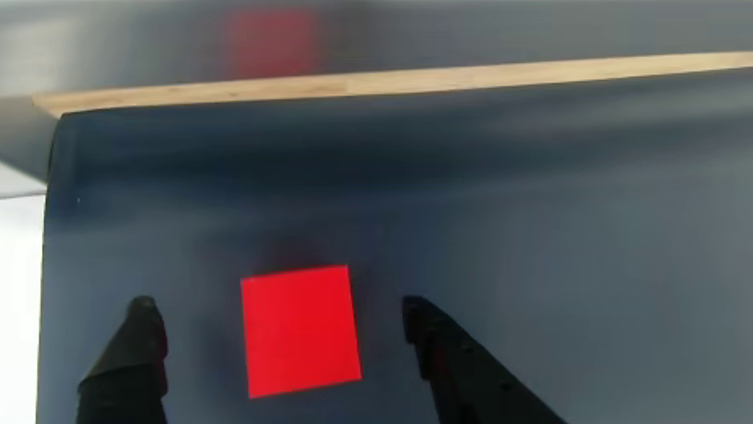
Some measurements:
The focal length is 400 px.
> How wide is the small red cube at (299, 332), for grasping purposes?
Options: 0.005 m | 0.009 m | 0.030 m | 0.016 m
0.030 m
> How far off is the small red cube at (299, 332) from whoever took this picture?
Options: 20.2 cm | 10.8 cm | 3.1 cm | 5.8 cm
10.8 cm
